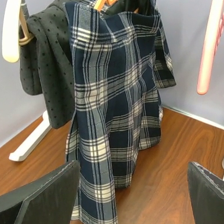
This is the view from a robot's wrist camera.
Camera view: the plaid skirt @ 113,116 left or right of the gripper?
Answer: left
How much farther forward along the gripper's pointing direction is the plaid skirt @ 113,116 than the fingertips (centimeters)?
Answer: 21.6
